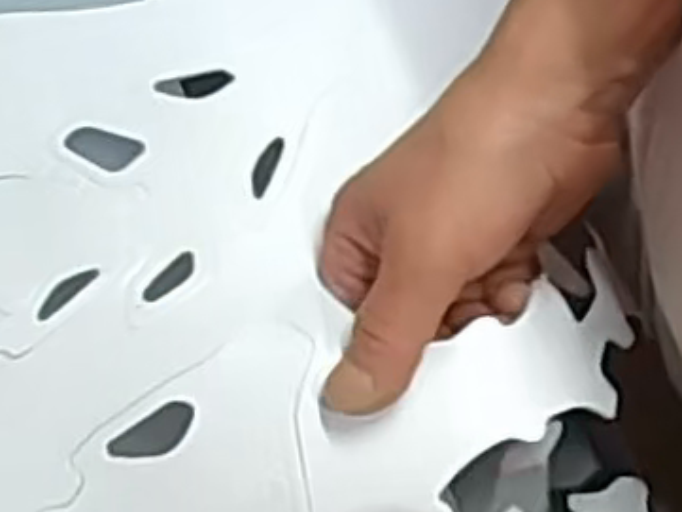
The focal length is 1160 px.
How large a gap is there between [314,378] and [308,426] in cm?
1.7

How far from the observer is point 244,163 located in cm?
47.1

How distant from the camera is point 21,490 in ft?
1.363

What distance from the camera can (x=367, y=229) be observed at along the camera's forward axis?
41.6cm

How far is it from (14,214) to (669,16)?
0.845 ft

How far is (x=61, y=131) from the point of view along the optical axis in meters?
0.482

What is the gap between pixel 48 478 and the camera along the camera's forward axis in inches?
16.38

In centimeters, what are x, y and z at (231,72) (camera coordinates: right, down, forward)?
(-4.7, -7.8, 49.1)

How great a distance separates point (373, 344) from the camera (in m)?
0.396

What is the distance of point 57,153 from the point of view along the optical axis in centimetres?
47.8

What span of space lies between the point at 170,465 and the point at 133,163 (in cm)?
12.8

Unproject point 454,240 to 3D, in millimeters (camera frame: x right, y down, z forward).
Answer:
(36, -5, 386)

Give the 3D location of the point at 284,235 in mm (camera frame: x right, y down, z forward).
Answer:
(-22, -8, 452)

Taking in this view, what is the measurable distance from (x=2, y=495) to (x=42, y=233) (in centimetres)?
10.4

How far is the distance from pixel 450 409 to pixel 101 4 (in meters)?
0.239

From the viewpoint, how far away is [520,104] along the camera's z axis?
0.385 m

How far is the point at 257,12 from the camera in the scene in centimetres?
50.9

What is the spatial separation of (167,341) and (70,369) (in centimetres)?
3.8
